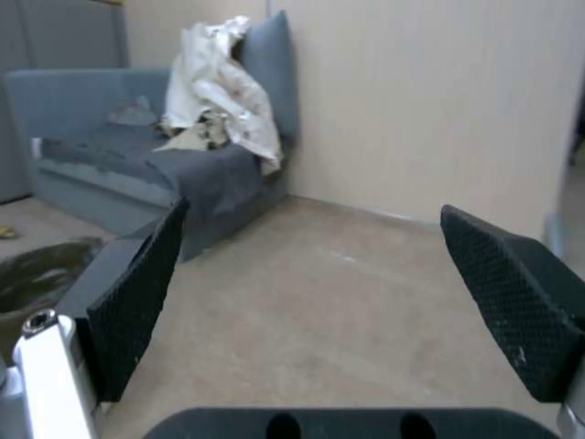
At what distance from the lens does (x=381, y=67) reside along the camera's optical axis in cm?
131.0

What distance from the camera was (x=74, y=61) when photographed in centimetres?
184.5

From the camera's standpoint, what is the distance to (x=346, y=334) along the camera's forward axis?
818mm

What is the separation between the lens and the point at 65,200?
154.3 cm

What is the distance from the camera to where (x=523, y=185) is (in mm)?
1162

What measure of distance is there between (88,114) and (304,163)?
134.3cm

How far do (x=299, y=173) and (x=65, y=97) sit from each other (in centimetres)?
139.1

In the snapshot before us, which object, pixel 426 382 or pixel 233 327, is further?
pixel 233 327

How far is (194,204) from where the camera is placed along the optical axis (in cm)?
106.6

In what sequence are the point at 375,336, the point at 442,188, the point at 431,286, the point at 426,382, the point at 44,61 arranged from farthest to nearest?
the point at 44,61
the point at 442,188
the point at 431,286
the point at 375,336
the point at 426,382

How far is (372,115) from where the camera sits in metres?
1.375

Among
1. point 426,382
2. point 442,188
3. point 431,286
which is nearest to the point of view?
point 426,382

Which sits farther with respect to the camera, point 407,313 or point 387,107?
point 387,107

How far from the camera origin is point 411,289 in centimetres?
97.0

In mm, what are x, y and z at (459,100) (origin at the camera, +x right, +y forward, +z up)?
(679, 1199, 363)

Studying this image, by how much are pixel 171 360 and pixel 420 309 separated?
705 mm

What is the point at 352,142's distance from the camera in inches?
57.17

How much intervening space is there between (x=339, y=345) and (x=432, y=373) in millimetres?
228

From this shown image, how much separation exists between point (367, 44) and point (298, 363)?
1.077 m

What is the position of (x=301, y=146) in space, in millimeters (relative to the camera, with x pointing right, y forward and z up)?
(44, 1589, 295)

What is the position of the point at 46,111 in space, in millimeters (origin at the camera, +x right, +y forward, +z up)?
(-1375, 1636, 452)

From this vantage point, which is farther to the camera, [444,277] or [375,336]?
[444,277]

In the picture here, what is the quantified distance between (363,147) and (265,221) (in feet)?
1.765
